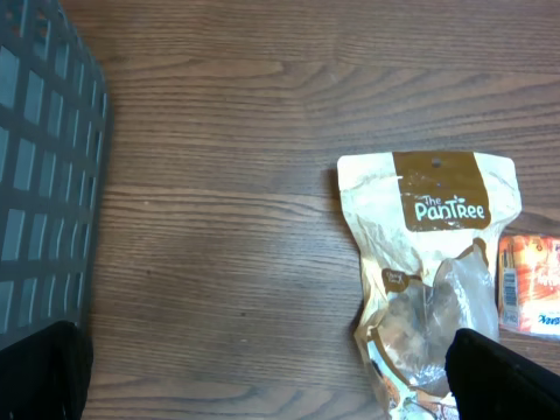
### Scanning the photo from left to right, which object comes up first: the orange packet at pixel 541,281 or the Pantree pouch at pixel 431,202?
the Pantree pouch

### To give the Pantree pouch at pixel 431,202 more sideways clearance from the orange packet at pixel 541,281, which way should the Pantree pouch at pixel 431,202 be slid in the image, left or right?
left

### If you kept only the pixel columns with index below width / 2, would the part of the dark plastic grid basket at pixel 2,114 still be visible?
yes

